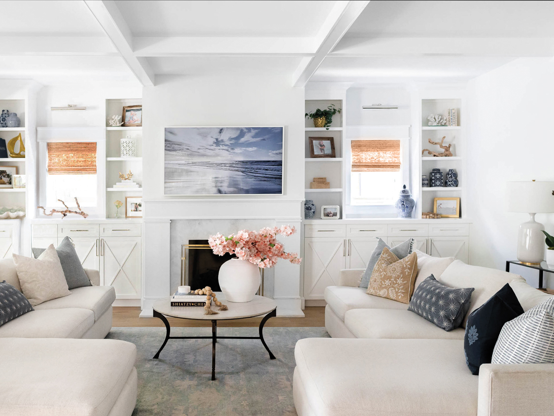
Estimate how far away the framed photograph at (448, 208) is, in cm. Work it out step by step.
Endpoints: (433, 207), (460, 207)
Physical size ≈ 31.3 cm
Size in the image = 460 - 433 = 27 px
Focal length ≈ 470 px
Depth = focal length * physical size / size in the image = 470 * 31.3 / 27 = 544.9 cm
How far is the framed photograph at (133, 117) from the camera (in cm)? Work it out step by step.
Endpoints: (131, 105), (131, 126)
Physical size ≈ 24.8 cm
Size in the image = 126 - 105 = 21 px
Depth = focal length * physical size / size in the image = 470 * 24.8 / 21 = 555.0 cm
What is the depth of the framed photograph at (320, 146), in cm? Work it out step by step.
Endpoints: (309, 147), (335, 147)
Physical size ≈ 29.7 cm
Size in the image = 335 - 309 = 26 px
Depth = focal length * physical size / size in the image = 470 * 29.7 / 26 = 536.9 cm
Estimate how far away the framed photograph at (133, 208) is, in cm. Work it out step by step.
Endpoints: (133, 196), (133, 217)
Physical size ≈ 25.2 cm
Size in the image = 217 - 196 = 21 px
Depth = focal length * physical size / size in the image = 470 * 25.2 / 21 = 564.0 cm
